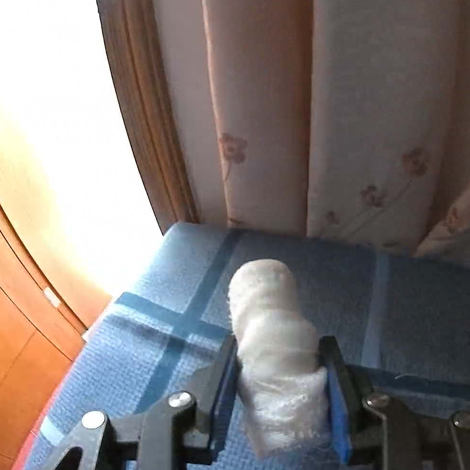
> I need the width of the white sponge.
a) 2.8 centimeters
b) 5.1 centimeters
a
